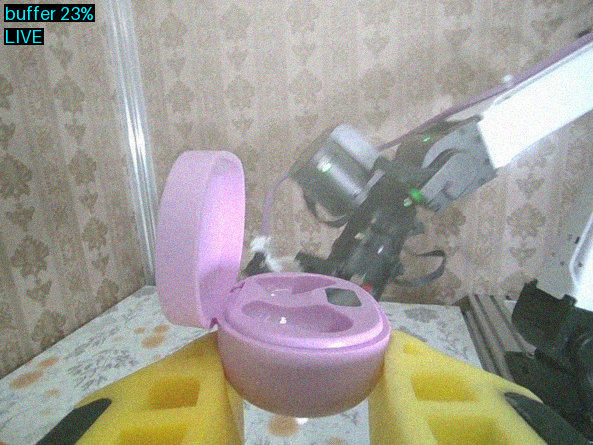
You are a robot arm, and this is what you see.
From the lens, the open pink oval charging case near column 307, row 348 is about 0.066 metres away.
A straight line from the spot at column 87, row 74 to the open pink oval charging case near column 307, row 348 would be 0.837 metres long.
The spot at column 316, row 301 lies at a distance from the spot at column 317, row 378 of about 0.022 metres.
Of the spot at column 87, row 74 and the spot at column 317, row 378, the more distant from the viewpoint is the spot at column 87, row 74.
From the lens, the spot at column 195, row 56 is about 0.763 metres away.
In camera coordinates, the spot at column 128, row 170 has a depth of 0.829 metres.
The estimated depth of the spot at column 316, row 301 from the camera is 0.086 metres.
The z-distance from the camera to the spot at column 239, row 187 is 0.104 metres.
